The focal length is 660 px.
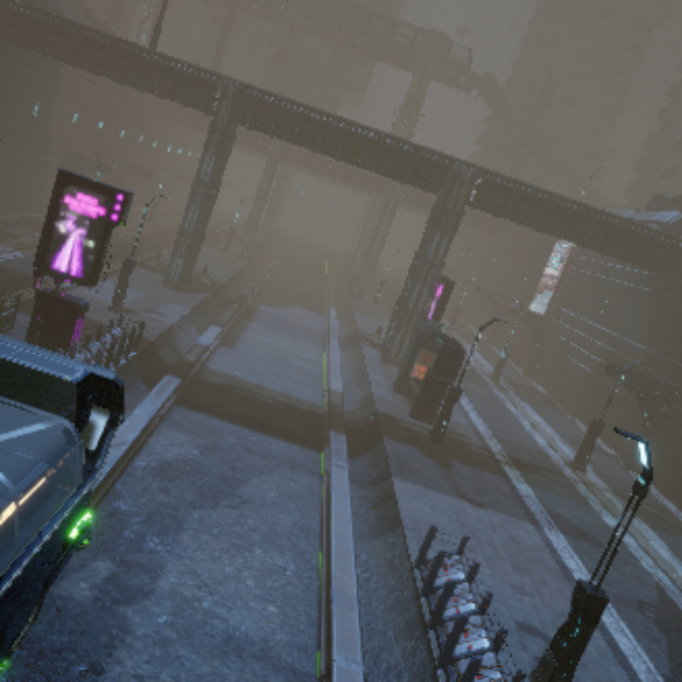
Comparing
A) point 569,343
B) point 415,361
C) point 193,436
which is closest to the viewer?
point 193,436

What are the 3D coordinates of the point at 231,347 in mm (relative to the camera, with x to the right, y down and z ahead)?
(-5923, 276, 34951)

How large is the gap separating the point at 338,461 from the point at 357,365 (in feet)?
51.4

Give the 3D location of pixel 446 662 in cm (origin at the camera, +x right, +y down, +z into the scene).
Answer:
(203, 628, 1330)

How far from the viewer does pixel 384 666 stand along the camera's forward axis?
1418cm

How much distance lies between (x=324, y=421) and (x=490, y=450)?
7452 millimetres

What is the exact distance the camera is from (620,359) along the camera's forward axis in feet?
133

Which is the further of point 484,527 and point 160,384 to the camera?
point 160,384

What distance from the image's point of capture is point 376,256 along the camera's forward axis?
7258 centimetres

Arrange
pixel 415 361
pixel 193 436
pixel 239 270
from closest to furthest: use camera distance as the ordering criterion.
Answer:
pixel 193 436, pixel 415 361, pixel 239 270

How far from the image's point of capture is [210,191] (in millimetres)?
36893

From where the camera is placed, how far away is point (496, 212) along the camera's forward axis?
37.7 metres

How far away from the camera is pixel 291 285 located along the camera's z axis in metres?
64.3

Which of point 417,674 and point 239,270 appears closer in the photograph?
point 417,674

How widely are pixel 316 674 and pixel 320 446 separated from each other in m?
12.5

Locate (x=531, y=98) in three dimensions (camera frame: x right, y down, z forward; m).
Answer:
(22.33, -28.84, 79.30)

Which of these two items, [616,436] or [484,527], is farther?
[616,436]

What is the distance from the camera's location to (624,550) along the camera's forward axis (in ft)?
77.5

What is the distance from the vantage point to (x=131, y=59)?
34708mm

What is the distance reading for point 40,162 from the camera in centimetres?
4446

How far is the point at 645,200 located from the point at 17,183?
6535 centimetres

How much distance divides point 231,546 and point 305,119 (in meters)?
25.4

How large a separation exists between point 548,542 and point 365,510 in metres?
6.00
